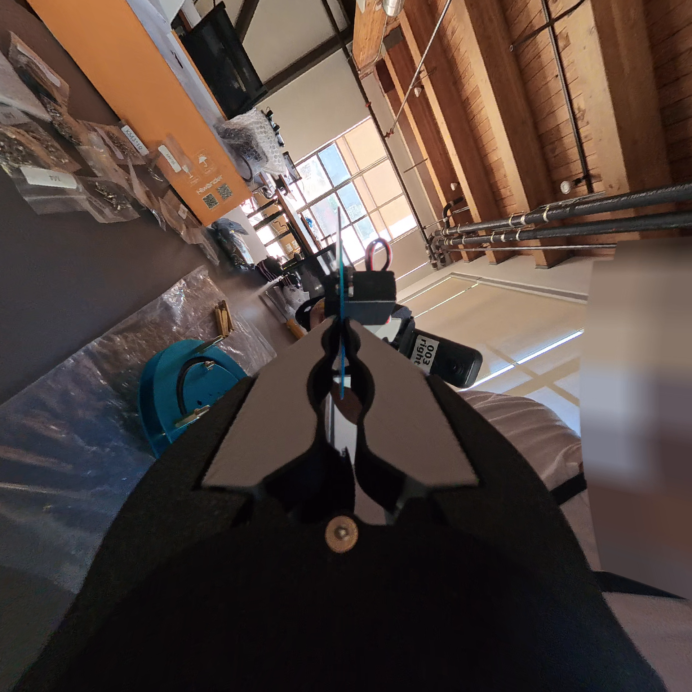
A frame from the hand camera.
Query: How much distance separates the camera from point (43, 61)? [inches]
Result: 10.6 in
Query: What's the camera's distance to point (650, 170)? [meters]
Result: 2.218 m
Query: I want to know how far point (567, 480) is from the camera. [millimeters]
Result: 291 mm
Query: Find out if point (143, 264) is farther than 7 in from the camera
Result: Yep
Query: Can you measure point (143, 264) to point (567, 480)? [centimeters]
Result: 45.4 cm
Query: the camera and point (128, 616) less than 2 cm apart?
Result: Nope
